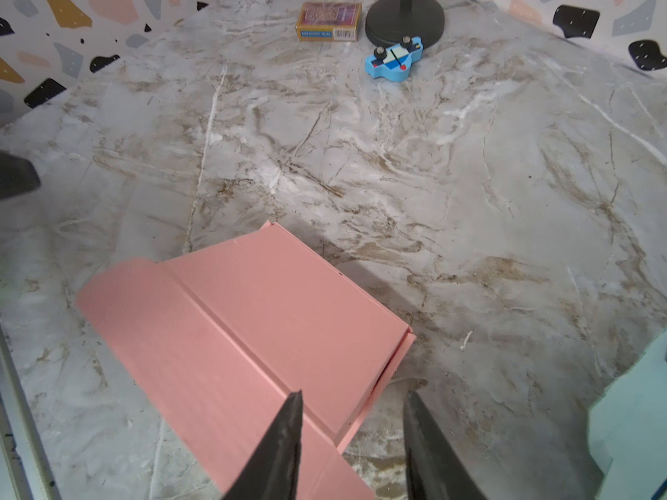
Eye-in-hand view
**Question:** Any idea how far pixel (583, 105) is from pixel (330, 168)? (in cm) No need to be exact. Return JSON.
**Answer:** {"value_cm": 31}

**Question:** Any idea how far pixel (275, 214) is from pixel (602, 471)? (in cm) No need to be exact. Return JSON.
**Answer:** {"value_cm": 34}

**Question:** Any idea how far pixel (421, 225) is from pixel (319, 474)? (in cm) No need to be exact. Return JSON.
**Answer:** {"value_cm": 22}

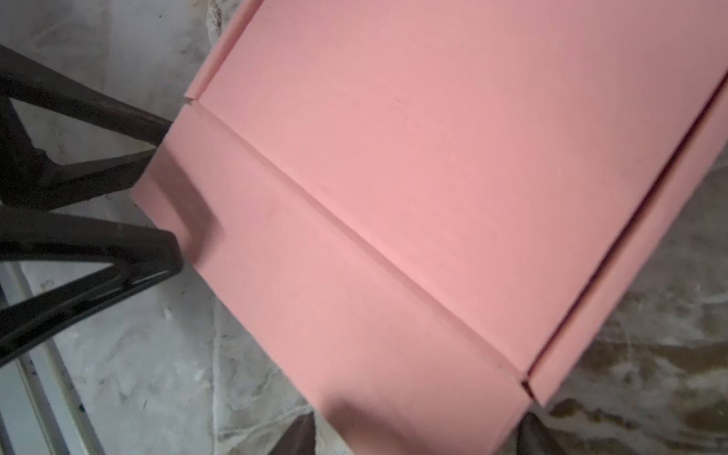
**Question:** Any idea how far pixel (399, 268) is from pixel (221, 375)? (in cm) No need to be exact. Return JSON.
**Answer:** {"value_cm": 11}

**Question:** Any idea how far pixel (379, 248) is from pixel (208, 169)? (in cm) No need to be exact. Return JSON.
**Answer:** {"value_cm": 7}

**Question:** Any idea how far pixel (494, 90) is from pixel (526, 420)? (in cm) No need to be exact. Return JSON.
**Answer:** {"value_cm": 8}

